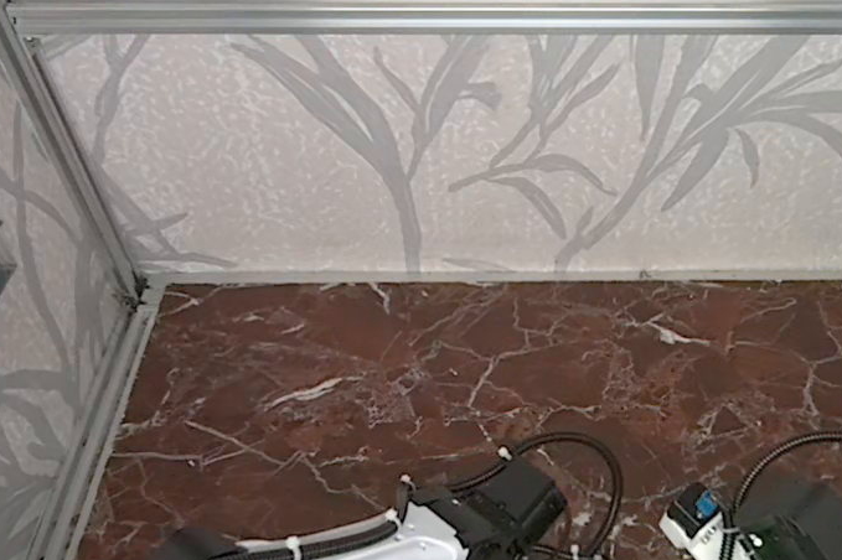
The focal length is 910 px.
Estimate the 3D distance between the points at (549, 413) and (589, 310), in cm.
18.0
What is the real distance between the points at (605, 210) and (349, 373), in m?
0.400
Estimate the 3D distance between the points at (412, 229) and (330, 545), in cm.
73.0
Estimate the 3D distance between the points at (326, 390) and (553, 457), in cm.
29.7
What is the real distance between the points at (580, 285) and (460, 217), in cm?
18.9
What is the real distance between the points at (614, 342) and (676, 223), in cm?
19.2
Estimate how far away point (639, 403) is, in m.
1.121
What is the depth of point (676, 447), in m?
1.076
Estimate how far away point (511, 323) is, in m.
1.205
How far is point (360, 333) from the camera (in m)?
1.198
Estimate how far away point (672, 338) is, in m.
1.186
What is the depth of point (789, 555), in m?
0.605
